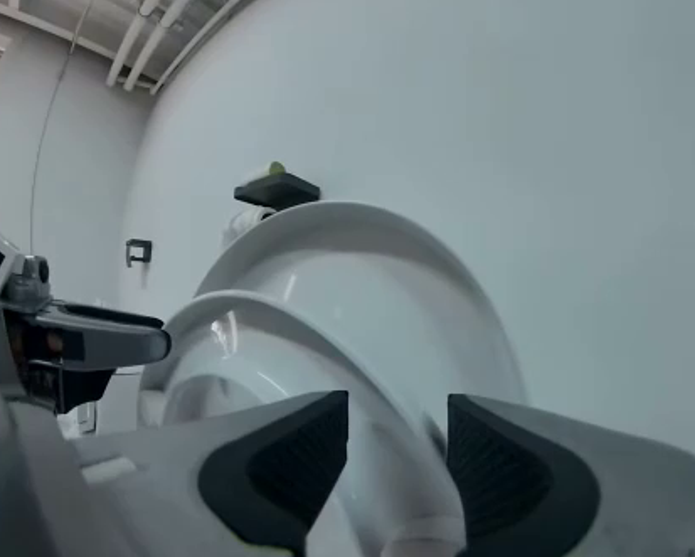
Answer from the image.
depth from camera for the spot at column 283, row 86
A: 53 in
B: 25 in
C: 110 in
D: 230 in

B

If I drew a straight line from the spot at column 190, row 155 to the spot at column 330, row 93, how long would it be?
A: 14 in
B: 64 in
C: 30 in

C

Camera-to-spot at column 557, row 233 range?
A: 3 in
B: 10 in
C: 6 in

B

Estimate the distance between the camera and the spot at column 625, row 179.
A: 12 in
B: 8 in

B

Estimate depth: the spot at column 330, row 93.
A: 36 in
B: 12 in
C: 7 in
D: 21 in

D

